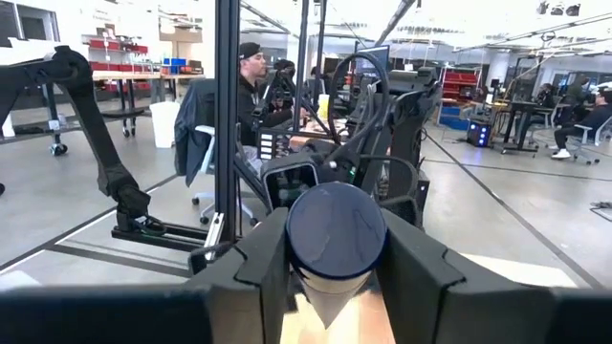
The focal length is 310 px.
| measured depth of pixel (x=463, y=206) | 3.2 m |
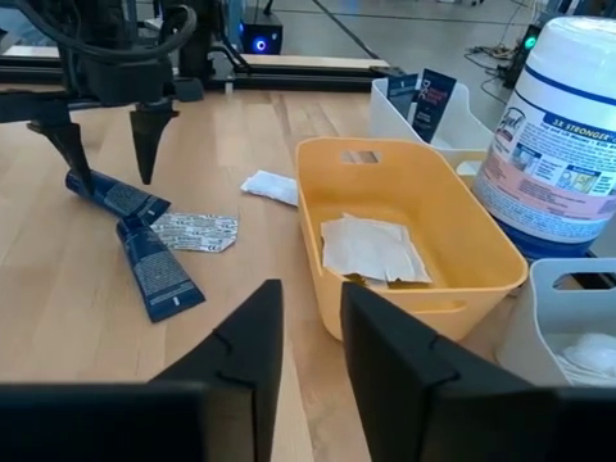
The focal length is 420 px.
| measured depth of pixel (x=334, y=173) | 0.4 m |
